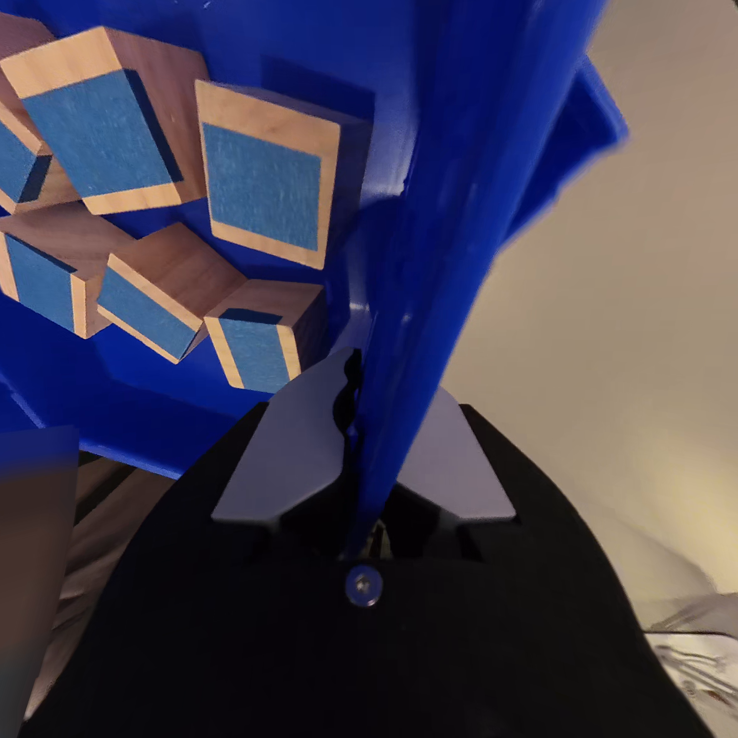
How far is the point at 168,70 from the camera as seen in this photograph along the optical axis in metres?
0.089

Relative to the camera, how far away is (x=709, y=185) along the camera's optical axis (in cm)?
21.3

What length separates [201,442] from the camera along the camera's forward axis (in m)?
0.201

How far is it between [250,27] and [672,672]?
1095mm

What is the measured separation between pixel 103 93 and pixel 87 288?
72 millimetres

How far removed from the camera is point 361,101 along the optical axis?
0.101 meters

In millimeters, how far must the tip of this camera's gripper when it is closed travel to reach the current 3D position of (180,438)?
142

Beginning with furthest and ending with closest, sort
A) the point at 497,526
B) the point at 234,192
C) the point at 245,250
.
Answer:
the point at 245,250 > the point at 234,192 > the point at 497,526

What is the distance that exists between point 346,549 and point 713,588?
638mm

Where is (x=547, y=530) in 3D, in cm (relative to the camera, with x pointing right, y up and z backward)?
(3.6, -3.2, -6.2)

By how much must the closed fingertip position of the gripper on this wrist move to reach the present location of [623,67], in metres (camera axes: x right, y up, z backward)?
(0.161, 0.183, -0.049)

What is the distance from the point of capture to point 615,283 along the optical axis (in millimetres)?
260

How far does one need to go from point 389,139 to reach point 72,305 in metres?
0.142

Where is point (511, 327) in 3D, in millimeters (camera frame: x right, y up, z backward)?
(139, 40, -303)

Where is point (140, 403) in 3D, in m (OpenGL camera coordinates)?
(-0.155, -0.024, -0.209)

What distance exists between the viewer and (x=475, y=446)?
0.266ft

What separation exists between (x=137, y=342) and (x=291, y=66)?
17.1 cm

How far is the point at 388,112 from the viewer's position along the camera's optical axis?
0.334 feet

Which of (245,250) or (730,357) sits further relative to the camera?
(730,357)

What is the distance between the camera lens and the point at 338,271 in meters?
0.137

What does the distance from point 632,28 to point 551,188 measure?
13.1 centimetres

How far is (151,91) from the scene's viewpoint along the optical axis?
8.5cm

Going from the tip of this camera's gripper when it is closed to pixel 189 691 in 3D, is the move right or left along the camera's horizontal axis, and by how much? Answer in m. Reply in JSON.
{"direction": "left", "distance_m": 0.022}

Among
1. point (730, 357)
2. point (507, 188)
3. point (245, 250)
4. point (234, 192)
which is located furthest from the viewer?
point (730, 357)

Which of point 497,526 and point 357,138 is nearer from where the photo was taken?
point 497,526

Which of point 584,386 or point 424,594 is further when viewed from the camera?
point 584,386

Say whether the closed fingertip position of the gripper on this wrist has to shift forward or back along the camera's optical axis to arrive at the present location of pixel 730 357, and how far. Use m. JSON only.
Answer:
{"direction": "forward", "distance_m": 0.122}
